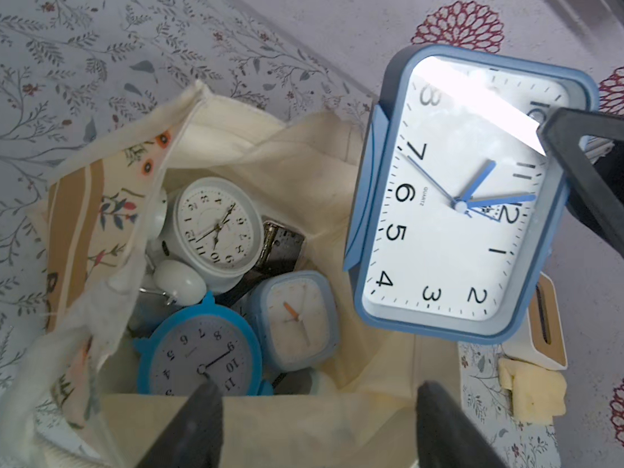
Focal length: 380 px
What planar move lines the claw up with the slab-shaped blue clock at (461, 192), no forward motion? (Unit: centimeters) right 6.6, up 0.4
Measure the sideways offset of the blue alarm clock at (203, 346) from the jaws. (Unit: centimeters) left 10.9
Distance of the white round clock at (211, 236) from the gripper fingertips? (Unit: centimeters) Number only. 29.4
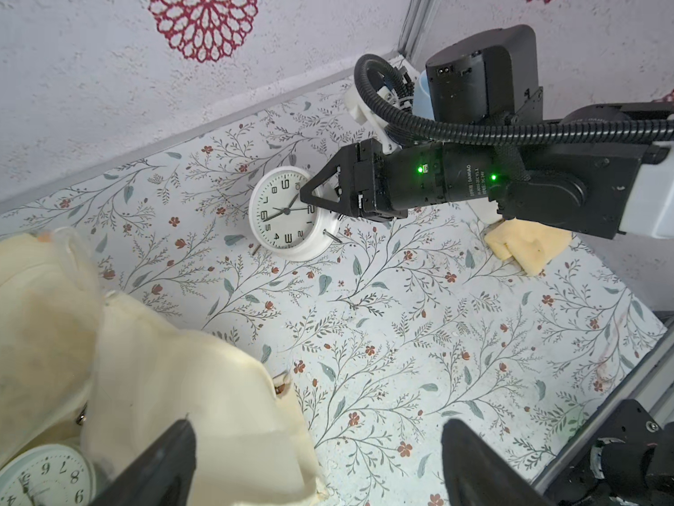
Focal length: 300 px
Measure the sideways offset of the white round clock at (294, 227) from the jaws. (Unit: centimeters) left 3.6
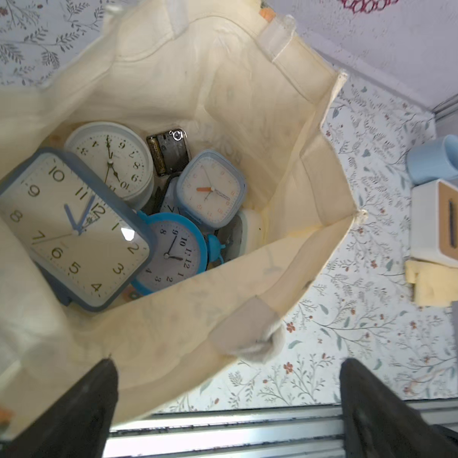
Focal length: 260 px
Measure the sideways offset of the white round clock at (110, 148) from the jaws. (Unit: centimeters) left 14.1
